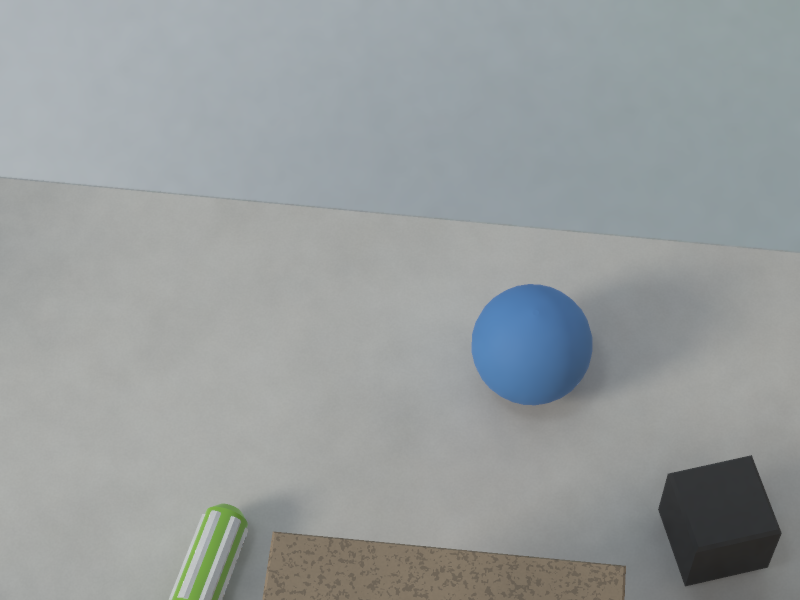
(1) Give me the depth of the block near (718,520). Give it in centimeters.
Solution: The block near (718,520) sits about 62.7 centimeters away.
(2) Compare the surface at (482,401) with the surface at (686,21): which one is closer to the camera?
Solution: The surface at (482,401), by the look of it.
(3) depth from camera for the ball near (532,344)
Give it in centimeters.
Solution: It's roughly 65.1 centimeters from the lens.
